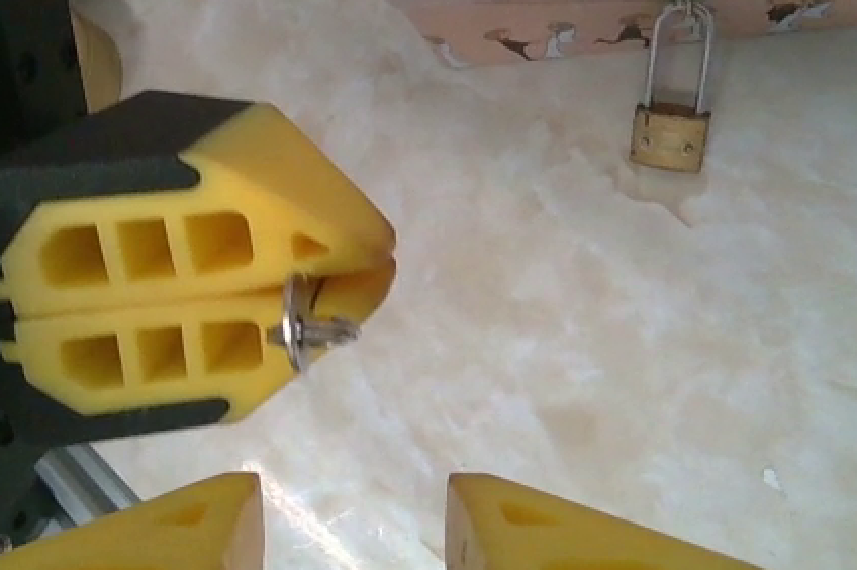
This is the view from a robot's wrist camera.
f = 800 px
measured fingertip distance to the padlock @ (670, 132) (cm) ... 28.4
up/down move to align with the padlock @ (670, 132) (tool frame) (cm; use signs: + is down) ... 4.2
